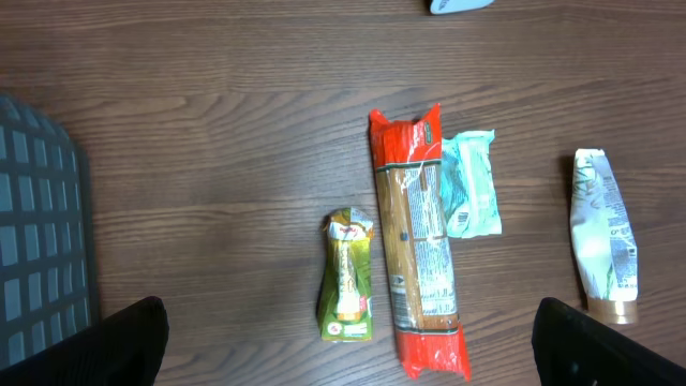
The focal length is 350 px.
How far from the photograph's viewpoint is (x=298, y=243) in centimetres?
40.1

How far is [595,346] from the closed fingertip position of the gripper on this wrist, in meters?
0.057

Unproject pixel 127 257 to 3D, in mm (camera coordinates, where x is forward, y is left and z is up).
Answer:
(374, 236, -69)

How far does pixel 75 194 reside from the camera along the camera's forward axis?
0.327 m

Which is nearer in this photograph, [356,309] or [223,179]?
[356,309]

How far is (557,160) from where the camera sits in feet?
1.477

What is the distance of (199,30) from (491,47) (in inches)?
13.99

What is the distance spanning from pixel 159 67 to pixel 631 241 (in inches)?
23.08

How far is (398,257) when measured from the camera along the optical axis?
382 millimetres

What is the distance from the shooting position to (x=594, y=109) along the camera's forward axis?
0.460 metres

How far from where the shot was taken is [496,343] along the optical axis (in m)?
0.431

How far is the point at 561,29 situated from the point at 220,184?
479 millimetres

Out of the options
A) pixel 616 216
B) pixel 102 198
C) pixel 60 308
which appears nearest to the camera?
pixel 60 308

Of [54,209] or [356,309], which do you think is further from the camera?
[356,309]

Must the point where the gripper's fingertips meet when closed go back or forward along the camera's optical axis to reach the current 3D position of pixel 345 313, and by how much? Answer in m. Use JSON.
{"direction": "forward", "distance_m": 0.259}

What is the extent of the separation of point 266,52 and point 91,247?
0.930ft

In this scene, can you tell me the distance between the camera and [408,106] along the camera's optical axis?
1.391ft

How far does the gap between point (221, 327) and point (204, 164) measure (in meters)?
0.183

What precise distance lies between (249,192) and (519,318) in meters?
0.367

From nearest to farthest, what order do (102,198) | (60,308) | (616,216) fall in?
(60,308) < (102,198) < (616,216)

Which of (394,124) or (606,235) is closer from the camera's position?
(394,124)

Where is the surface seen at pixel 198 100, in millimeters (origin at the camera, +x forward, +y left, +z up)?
(390, 164, 106)

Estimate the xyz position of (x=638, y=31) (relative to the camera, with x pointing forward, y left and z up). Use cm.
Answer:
(47.3, -40.3, 22.3)

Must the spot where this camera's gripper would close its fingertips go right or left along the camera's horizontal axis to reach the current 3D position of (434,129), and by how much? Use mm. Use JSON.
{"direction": "right", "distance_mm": 98}

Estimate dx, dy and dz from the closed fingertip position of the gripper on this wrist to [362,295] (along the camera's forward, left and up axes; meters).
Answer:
(0.265, -0.020, -0.071)

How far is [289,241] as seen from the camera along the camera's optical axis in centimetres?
39.9

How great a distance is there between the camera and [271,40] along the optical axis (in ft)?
1.323
